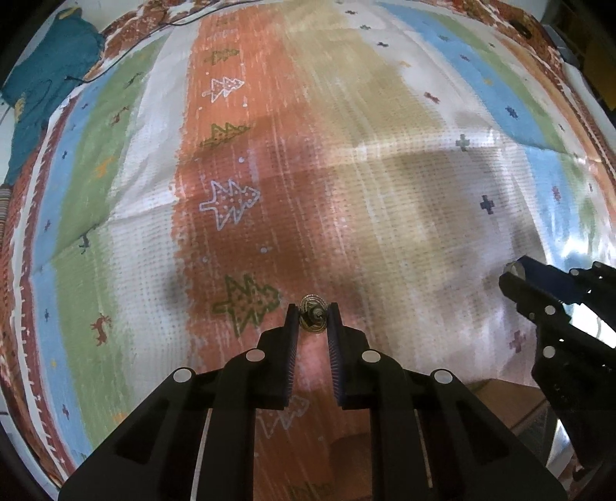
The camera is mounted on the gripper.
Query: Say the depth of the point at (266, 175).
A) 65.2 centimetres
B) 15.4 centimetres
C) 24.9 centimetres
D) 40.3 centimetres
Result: B
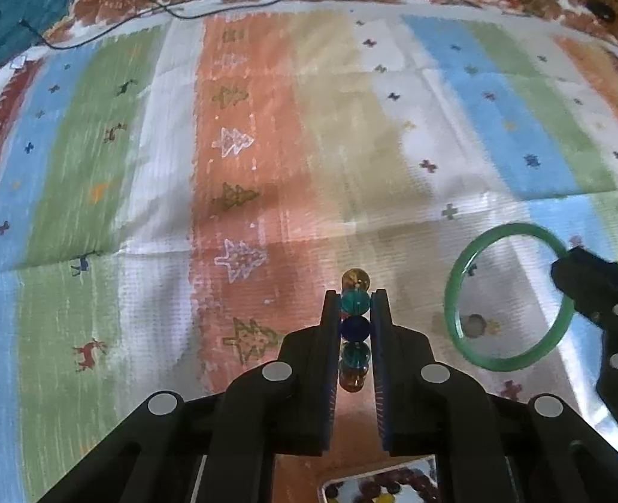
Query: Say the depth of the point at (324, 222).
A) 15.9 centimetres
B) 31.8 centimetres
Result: B
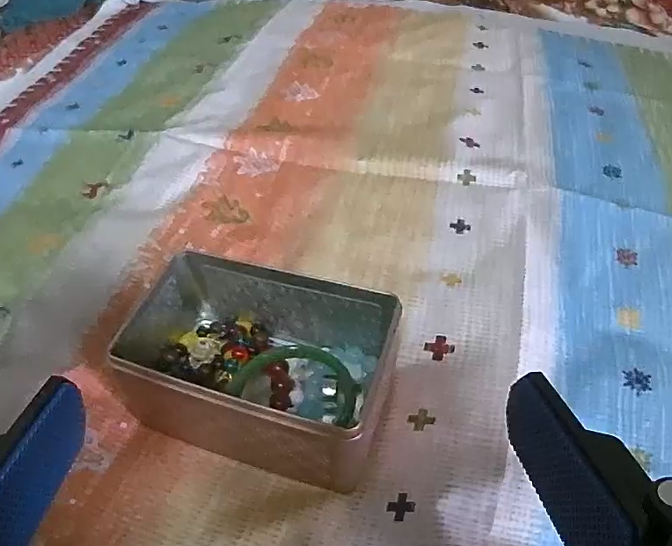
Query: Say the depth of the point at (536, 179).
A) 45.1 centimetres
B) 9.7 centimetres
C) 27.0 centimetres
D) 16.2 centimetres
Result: A
